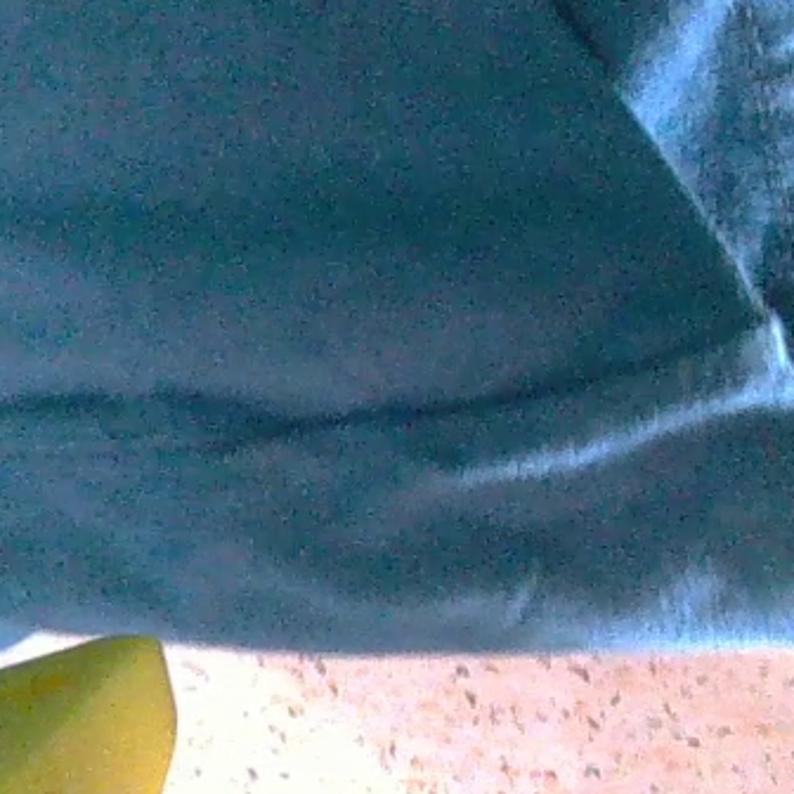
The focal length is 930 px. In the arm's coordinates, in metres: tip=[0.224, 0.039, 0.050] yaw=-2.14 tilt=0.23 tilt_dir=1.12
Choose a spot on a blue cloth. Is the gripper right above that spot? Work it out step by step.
Blue cloth: pixel (329, 204)
Going straight down, the gripper lands at: (556, 504)
Offset right in the picture ~ -0.028 m
Offset up in the picture ~ 0.037 m
Picture right, in the arm's axes = (cos(yaw), sin(yaw)) = (cos(-2.14), sin(-2.14)) = (-0.539, -0.842)
Picture up, in the arm's axes = (-sin(yaw), cos(yaw)) = (0.842, -0.539)
Move = offset right * picture right + offset up * picture up = -0.028 * (-0.539, -0.842) + 0.037 * (0.842, -0.539) = (0.046, 0.004) m
New position = tip + move = (0.224, 0.039) + (0.046, 0.004) = (0.270, 0.043) m
Length of the move = sqrt(0.046**2 + 0.004**2) = 0.046 m
Lined up (within 0.02 m)? 0.046 >= 0.02, so no
